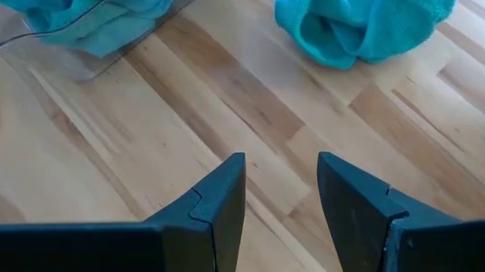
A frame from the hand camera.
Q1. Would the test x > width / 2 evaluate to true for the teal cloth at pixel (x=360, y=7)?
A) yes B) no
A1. A

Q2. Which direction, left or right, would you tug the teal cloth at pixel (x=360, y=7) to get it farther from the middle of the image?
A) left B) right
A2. B

